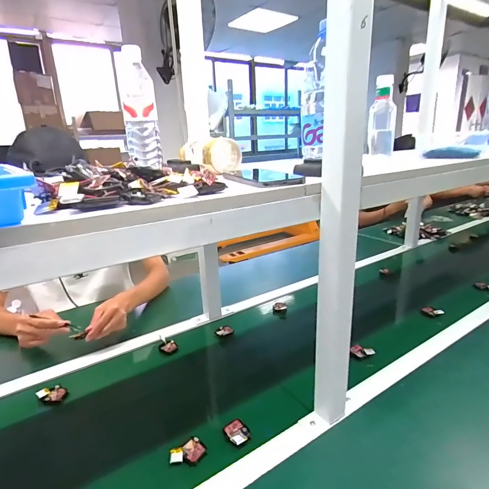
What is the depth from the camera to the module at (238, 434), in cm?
57.0
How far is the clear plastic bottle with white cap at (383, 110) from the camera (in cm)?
87.3
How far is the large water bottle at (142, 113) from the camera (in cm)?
58.9
